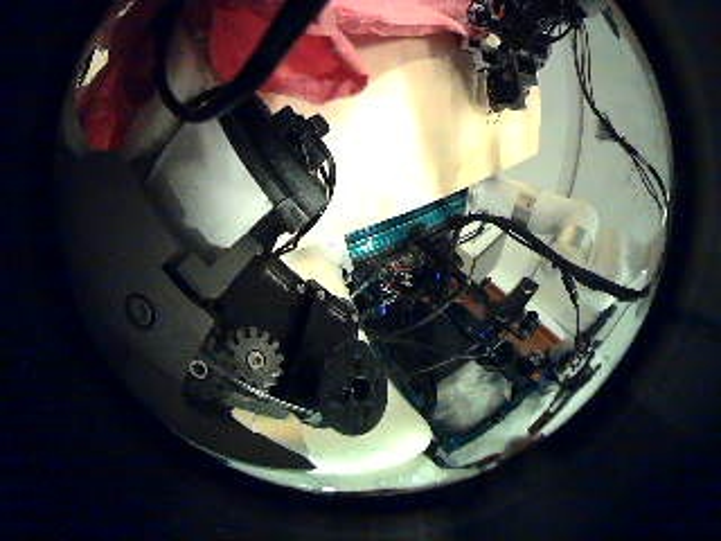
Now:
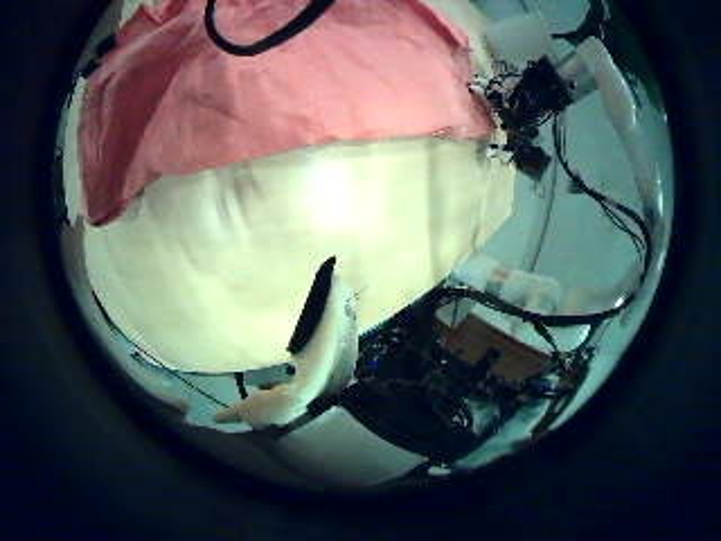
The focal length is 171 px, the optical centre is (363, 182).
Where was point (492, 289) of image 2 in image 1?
[520, 214]
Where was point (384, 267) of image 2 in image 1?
[391, 124]
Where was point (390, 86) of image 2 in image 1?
out of view
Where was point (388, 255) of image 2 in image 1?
[396, 111]
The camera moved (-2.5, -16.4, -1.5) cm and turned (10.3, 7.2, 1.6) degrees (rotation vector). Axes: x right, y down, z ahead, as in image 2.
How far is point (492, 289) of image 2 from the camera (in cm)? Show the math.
Same point in image 1: (520, 214)
Lens distortion: too large to triangulate
Estimated depth ≈ 31.7 cm
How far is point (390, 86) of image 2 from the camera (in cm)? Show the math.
Same point in image 1: out of view, so can't triangulate
Estimated depth ≈ 18.8 cm
